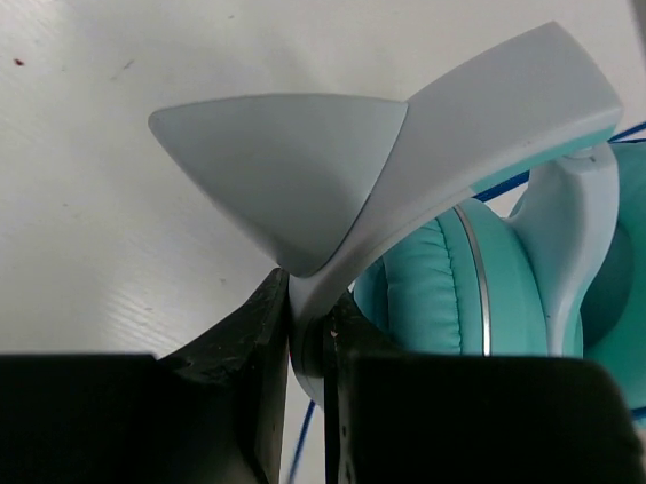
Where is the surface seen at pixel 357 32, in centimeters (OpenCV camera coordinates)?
(2.2, -13.2, 27.9)

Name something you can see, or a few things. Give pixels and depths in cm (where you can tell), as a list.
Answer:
- white-grey band (464, 140)
- teal ear cup (510, 287): 10.1 cm

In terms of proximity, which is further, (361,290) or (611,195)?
(361,290)

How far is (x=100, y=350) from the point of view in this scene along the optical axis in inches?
11.71

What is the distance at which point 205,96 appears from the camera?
0.851 feet

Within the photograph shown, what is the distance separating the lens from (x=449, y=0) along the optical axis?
295 millimetres

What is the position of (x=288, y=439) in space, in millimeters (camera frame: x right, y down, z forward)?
(-31, 178, 405)

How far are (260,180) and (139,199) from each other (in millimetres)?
204

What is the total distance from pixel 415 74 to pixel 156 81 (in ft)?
0.557

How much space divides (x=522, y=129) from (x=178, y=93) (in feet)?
0.733

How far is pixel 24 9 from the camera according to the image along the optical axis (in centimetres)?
21.1

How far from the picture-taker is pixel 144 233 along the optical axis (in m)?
0.278

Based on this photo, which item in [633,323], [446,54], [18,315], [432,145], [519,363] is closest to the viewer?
[519,363]

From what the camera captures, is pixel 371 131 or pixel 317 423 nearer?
pixel 371 131

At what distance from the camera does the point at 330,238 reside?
0.091 meters

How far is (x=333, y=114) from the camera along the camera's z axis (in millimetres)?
87

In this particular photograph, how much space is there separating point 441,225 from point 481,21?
0.884 feet

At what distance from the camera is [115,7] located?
0.736 ft
